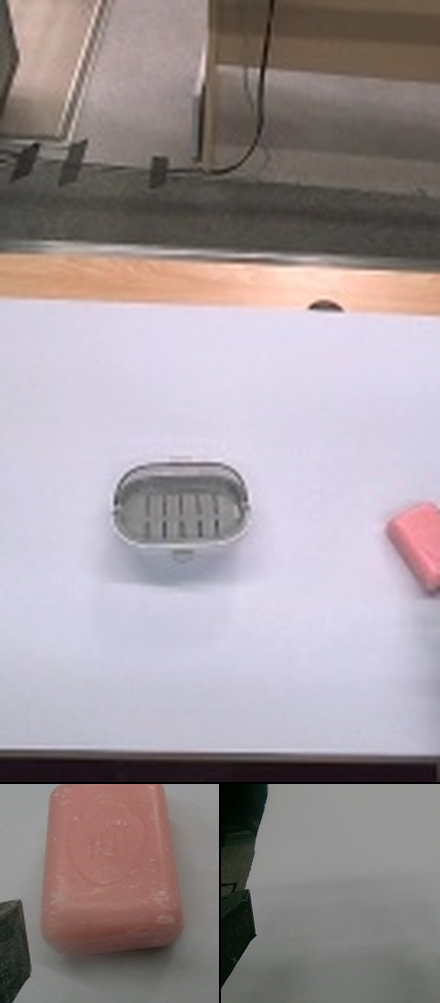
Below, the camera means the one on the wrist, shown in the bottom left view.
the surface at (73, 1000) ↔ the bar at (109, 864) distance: 0.06m.
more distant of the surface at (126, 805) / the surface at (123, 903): The surface at (126, 805).
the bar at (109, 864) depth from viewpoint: 0.13m.
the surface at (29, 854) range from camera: 0.17m.
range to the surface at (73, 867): 0.13m.
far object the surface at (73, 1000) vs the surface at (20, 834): The surface at (20, 834).
